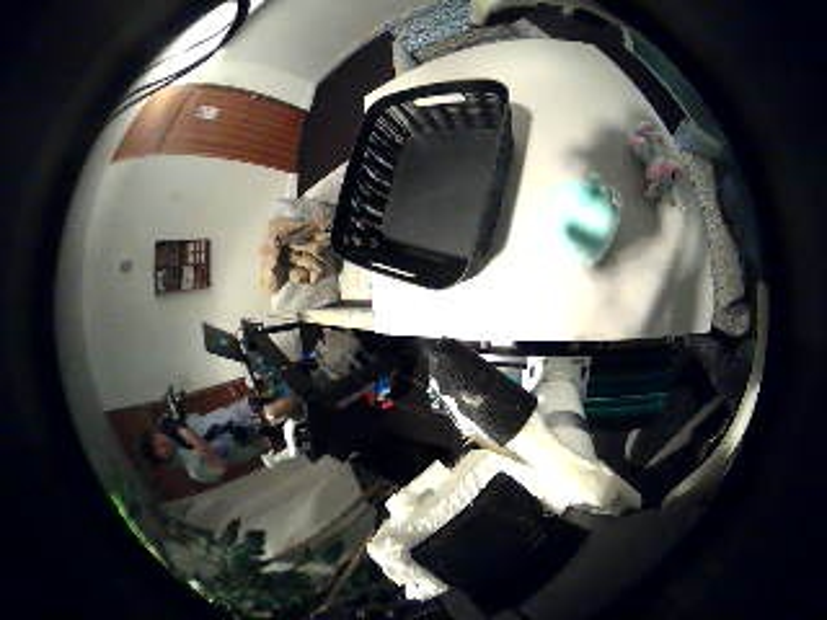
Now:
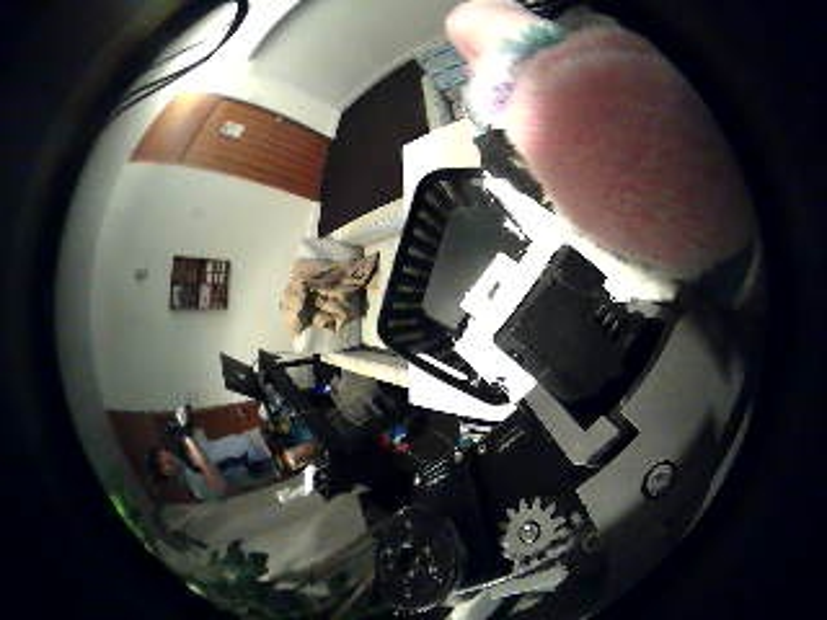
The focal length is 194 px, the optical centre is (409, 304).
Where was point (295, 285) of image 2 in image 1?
[270, 243]
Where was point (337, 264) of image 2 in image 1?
[310, 221]
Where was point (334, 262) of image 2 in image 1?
[308, 219]
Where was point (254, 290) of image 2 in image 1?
[236, 267]
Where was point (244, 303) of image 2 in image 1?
[226, 281]
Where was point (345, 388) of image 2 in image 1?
[327, 349]
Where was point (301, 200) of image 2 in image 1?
[278, 173]
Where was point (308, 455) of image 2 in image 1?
[288, 411]
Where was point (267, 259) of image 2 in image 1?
[247, 235]
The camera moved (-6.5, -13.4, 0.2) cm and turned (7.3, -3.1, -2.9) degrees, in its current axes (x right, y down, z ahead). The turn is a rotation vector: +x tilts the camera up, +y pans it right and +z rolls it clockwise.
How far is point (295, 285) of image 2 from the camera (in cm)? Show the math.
Same point in image 1: (270, 243)
Lens distortion: too large to triangulate
Estimated depth ≈ 86.7 cm
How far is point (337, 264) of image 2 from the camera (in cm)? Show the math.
Same point in image 1: (310, 221)
Lens distortion: too large to triangulate
Estimated depth ≈ 101.6 cm
